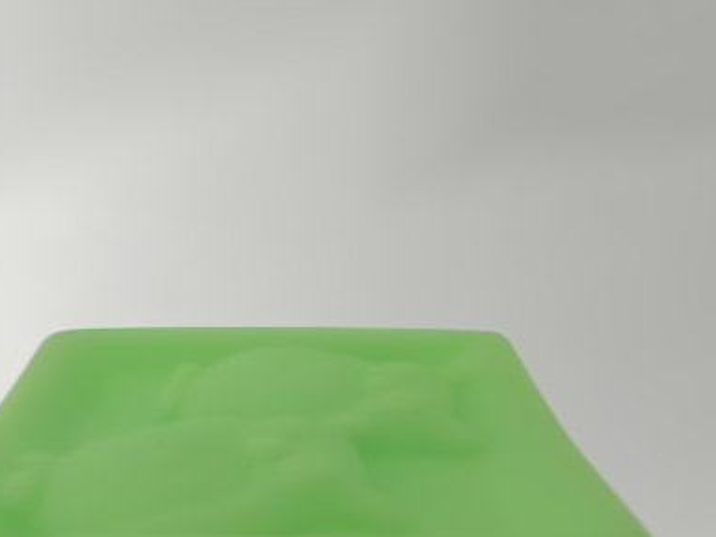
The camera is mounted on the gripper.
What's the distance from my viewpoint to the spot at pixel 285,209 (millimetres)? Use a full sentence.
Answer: The spot at pixel 285,209 has a depth from the camera of 222 mm.
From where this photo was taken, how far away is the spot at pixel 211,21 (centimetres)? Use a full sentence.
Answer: In camera coordinates, the spot at pixel 211,21 has a depth of 21 cm.
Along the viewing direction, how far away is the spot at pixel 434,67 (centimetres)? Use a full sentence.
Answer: Seen from the camera, the spot at pixel 434,67 lies at a depth of 22 cm.
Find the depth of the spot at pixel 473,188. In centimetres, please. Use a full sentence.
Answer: The z-distance from the camera to the spot at pixel 473,188 is 22 cm.
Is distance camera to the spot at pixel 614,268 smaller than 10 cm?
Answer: no
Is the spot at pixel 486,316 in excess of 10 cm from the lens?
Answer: yes
